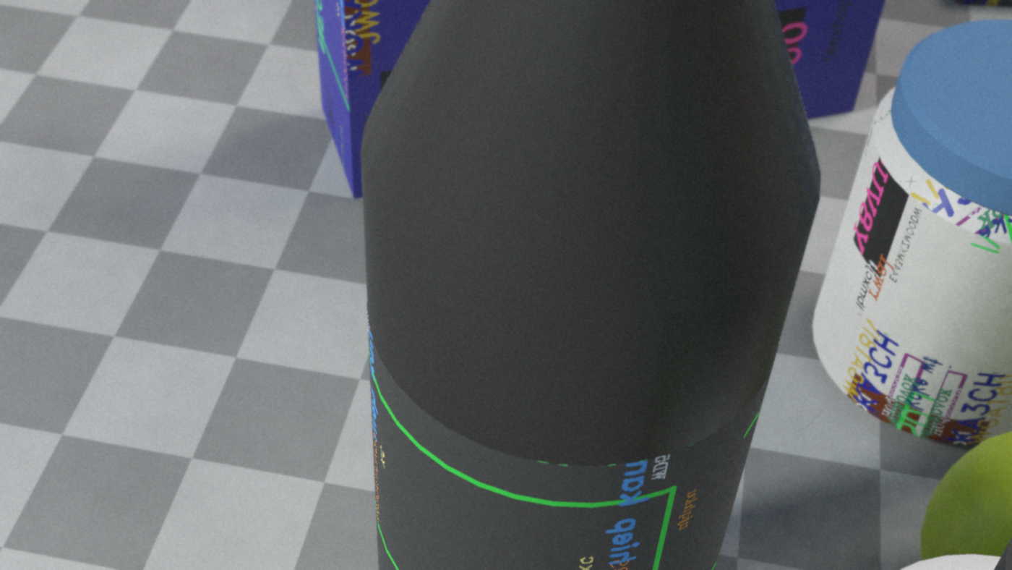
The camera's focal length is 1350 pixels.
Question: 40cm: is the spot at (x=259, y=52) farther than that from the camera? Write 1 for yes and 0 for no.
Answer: 1

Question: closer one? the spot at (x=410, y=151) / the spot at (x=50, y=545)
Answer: spot at (x=410, y=151)

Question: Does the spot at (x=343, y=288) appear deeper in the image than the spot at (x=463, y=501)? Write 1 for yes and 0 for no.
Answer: 1

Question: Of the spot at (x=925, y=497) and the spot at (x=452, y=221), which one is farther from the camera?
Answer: spot at (x=925, y=497)

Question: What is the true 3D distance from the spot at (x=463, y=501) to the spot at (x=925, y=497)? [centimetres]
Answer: 21.6

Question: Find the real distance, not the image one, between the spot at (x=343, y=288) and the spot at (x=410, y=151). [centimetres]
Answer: 25.7

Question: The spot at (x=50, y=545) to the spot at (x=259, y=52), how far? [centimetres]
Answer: 23.7

